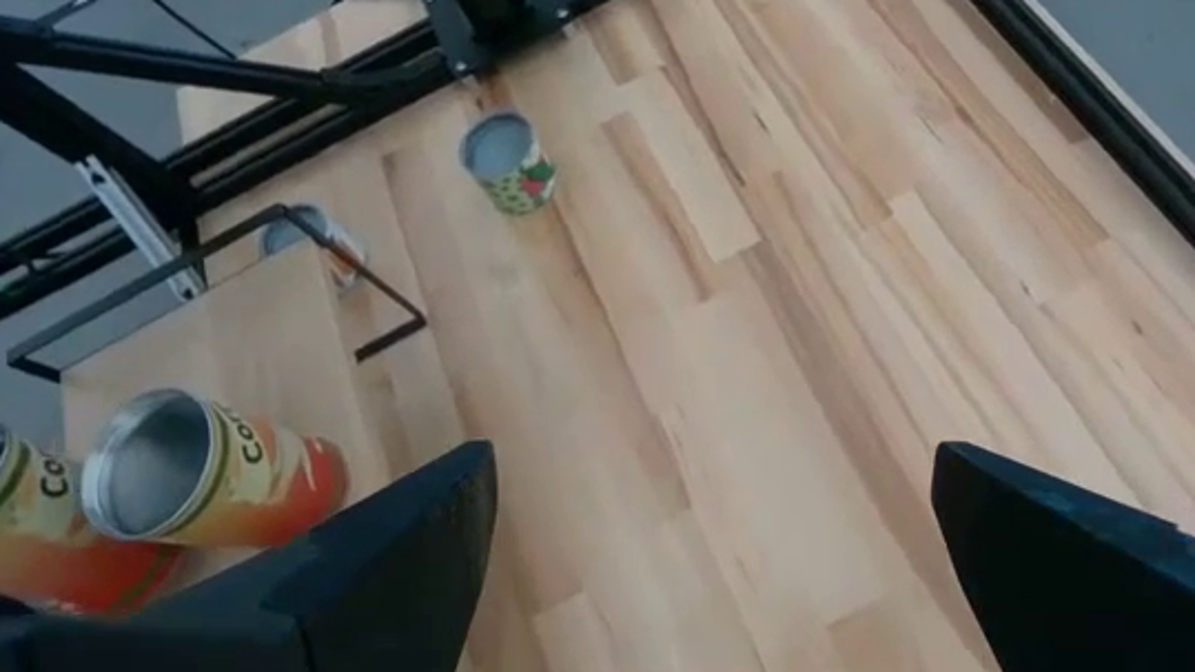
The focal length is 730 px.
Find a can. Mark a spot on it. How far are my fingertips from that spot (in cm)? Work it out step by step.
Where the fingertips would meet: at (722, 468), depth ~ 10.9 cm
Can: at (207, 480), depth ~ 31.0 cm
Ahead = object depth - fingertip depth = 31.0 - 10.9 = 20.1 cm
Right of the fingertips ~ -20.3 cm
Down from the fingertips ~ 4.0 cm
Total distance = sqrt(ahead**2 + right**2 + down**2) = sqrt(20.1**2 + (-20.3)**2 + 4.0**2) = 28.8 cm
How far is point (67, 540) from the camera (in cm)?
32.4
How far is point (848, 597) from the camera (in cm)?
46.4
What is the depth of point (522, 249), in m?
0.615
